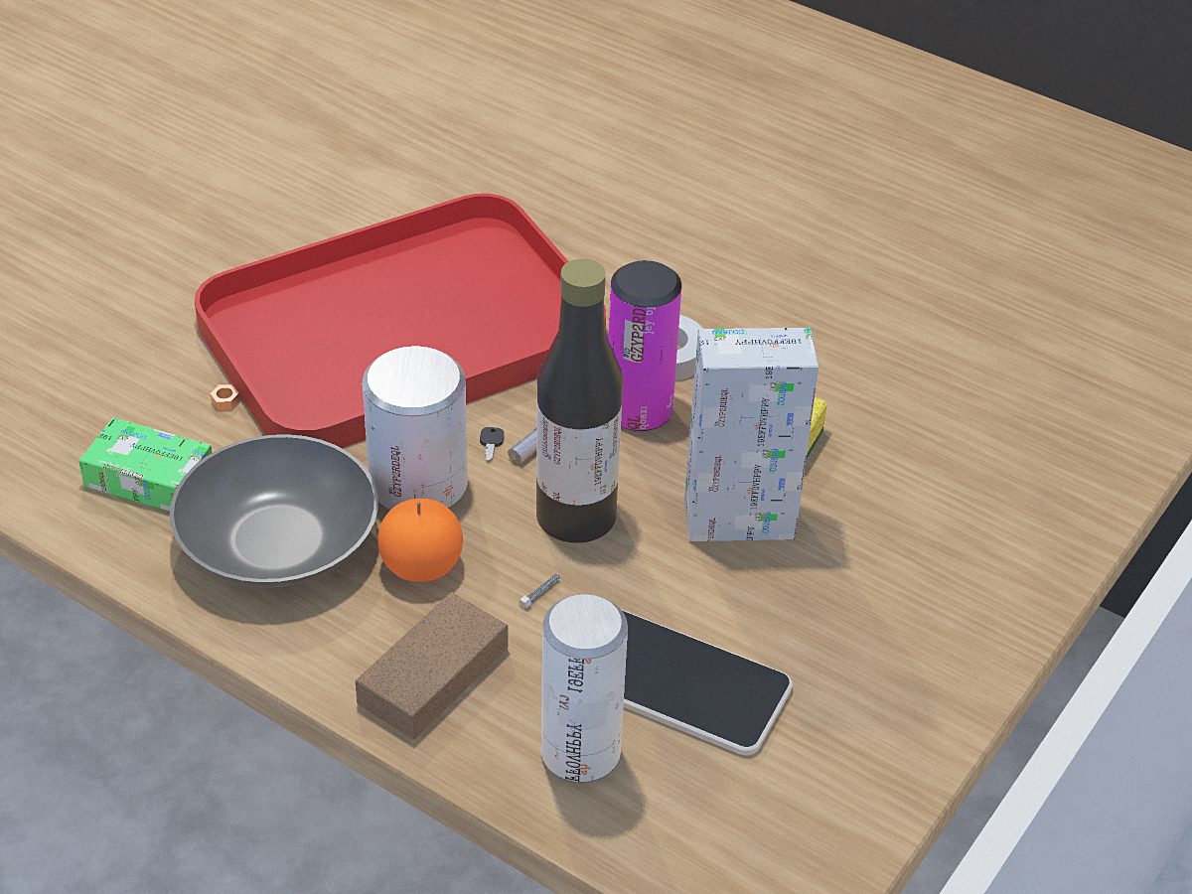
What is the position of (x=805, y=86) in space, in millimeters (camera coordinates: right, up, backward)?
(199, 343, -1945)

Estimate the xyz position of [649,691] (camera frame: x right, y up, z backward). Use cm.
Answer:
(3.6, -16.7, -139.6)

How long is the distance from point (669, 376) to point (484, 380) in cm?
15.0

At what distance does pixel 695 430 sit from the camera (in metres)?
1.448

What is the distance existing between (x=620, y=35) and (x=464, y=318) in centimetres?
45.6

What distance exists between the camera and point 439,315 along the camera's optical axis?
1.684m

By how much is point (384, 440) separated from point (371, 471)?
5.0 centimetres

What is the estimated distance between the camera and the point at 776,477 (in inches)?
57.77

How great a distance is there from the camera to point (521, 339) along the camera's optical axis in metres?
1.665

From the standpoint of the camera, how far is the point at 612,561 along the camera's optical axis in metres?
1.493

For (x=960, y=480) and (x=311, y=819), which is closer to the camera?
(x=960, y=480)

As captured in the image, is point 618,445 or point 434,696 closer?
point 434,696

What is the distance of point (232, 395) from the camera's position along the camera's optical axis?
1596 millimetres

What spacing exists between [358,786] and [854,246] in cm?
76.5

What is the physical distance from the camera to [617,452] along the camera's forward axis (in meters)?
1.469

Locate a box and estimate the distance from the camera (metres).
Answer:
[431, 665], 1.384 metres

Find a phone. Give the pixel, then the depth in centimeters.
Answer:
[700, 686], 140.0 centimeters

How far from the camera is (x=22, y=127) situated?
1863 millimetres

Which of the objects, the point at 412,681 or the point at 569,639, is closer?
the point at 569,639
